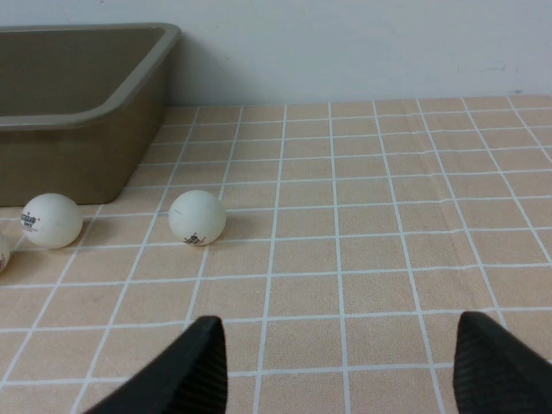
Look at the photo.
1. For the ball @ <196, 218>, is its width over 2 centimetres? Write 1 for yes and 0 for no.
1
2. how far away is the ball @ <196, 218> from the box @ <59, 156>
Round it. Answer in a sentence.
The ball @ <196, 218> lies at a distance from the box @ <59, 156> of about 12 centimetres.
